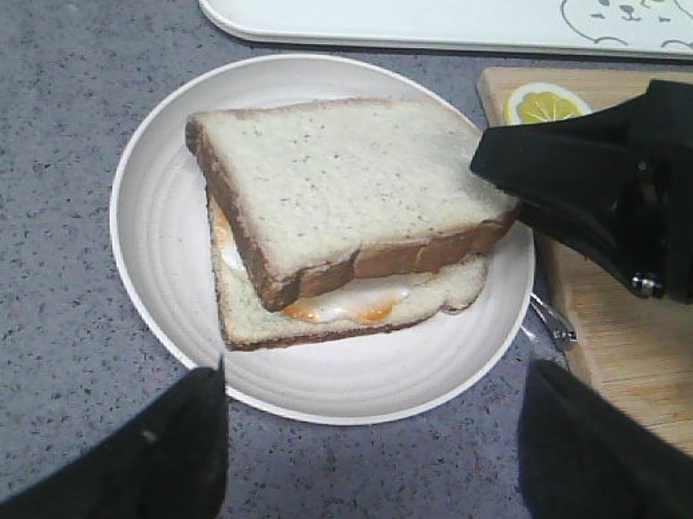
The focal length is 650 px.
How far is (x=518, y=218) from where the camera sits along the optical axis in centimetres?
30.4

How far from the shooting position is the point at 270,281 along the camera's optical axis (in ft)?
0.835

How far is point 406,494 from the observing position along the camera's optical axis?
27.6 cm

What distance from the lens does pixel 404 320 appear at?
0.297 metres

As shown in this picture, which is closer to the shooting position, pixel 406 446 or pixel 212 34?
pixel 406 446

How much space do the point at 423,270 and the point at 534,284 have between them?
0.249 ft

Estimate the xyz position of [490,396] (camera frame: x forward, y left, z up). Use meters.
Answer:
(0.305, -0.067, -0.064)

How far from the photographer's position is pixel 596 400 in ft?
0.311

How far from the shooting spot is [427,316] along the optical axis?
303 millimetres

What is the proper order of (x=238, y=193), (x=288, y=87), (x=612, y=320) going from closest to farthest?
(x=238, y=193), (x=612, y=320), (x=288, y=87)

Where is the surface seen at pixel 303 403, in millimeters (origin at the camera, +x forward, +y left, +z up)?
(272, 18, -59)

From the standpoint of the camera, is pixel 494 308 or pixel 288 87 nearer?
pixel 494 308

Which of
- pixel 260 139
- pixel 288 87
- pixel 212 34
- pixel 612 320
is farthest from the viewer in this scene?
pixel 212 34

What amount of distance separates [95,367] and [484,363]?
0.164 metres

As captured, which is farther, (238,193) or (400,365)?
(400,365)

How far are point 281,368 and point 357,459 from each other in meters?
0.050

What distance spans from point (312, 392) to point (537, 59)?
0.278 m

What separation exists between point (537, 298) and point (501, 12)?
8.73 inches

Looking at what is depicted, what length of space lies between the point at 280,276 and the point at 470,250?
99 mm

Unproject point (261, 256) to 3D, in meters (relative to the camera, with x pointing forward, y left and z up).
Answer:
(0.257, 0.033, 0.001)

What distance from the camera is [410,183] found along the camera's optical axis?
0.956 feet

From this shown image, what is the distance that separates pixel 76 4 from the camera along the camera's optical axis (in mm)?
367

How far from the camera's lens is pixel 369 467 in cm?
27.8
